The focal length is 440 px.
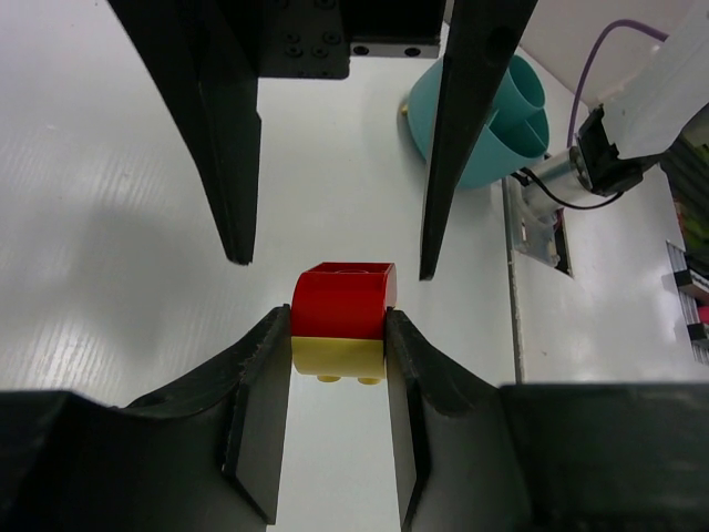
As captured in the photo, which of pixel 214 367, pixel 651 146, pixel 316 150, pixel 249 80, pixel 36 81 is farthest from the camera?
pixel 651 146

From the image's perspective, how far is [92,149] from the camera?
285 mm

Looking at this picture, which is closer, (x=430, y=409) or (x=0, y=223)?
(x=430, y=409)

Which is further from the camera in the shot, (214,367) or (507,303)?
(507,303)

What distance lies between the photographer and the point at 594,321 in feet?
1.963

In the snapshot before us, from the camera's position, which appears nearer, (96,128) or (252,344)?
(252,344)

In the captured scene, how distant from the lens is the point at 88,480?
0.135 feet

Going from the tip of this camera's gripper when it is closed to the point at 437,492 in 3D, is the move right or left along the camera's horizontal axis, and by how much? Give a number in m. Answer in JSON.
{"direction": "right", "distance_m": 0.018}

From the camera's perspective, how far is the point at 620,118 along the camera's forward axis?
0.450 metres

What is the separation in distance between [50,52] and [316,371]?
11.61 inches

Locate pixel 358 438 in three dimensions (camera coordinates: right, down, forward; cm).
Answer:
(0.0, 13.3, 33.6)

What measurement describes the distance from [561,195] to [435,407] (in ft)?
1.827

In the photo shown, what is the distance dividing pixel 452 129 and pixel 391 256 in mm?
290

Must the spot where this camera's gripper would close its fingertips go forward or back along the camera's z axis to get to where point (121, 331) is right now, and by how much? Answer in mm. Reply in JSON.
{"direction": "forward", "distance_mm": 114}

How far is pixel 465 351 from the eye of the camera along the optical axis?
0.436 meters

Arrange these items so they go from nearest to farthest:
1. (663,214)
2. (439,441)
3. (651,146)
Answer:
(439,441) < (651,146) < (663,214)

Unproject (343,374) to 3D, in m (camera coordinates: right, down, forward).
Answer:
(-0.005, 0.037, 0.150)

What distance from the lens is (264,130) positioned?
1.220 feet

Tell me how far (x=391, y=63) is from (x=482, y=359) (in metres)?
0.351

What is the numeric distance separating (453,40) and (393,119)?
0.383m

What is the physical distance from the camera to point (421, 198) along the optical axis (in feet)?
1.530

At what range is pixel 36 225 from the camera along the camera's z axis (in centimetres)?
25.3

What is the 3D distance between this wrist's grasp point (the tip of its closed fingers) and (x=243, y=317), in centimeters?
18.0

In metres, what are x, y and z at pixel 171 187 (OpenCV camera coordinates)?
(-0.134, -0.056, 0.308)

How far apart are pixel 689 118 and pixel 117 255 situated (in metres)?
0.498

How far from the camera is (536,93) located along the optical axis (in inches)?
17.87

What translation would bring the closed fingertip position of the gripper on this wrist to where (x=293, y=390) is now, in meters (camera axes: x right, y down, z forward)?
(-0.041, 0.072, 0.167)
